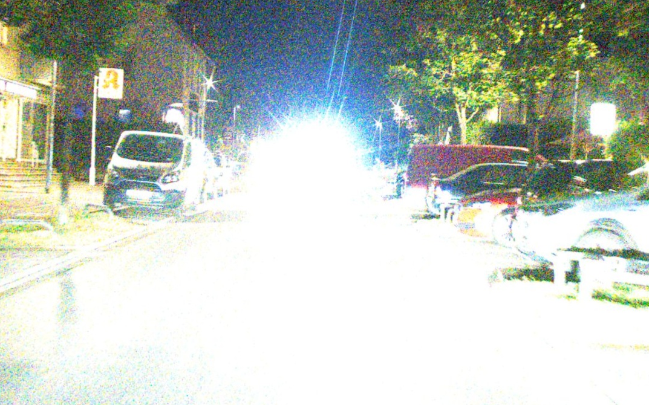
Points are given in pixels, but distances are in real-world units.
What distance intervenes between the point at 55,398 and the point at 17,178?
1111 inches

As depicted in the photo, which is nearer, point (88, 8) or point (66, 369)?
point (66, 369)

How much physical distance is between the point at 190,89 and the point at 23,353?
5167 centimetres

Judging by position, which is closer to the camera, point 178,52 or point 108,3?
point 108,3

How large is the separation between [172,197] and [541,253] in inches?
521

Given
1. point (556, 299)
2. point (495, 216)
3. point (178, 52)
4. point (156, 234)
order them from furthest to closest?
point (178, 52) → point (156, 234) → point (495, 216) → point (556, 299)

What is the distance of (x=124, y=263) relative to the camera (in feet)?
44.6

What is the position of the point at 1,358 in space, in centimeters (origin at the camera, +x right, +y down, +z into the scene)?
(-234, 108, 722)

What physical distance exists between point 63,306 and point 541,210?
5.78 metres

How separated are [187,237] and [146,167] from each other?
5772 mm

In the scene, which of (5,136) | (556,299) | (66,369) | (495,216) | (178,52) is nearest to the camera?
(66,369)

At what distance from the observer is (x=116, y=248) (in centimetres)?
1569

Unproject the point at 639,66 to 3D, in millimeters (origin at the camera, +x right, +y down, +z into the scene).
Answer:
(11441, -4717, 34955)

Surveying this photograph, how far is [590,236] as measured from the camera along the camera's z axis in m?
11.6

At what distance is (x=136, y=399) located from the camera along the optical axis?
632 centimetres

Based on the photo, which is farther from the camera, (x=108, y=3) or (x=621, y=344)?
(x=108, y=3)

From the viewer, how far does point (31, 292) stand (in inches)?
418

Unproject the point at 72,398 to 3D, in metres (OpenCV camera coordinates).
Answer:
(-1.59, 1.17, 6.27)

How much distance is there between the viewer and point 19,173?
33220 mm

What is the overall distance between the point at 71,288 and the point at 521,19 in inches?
500

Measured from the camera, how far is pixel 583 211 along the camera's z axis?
11.6m

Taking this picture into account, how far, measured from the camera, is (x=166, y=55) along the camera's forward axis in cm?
5567

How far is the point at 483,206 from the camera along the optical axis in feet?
56.7
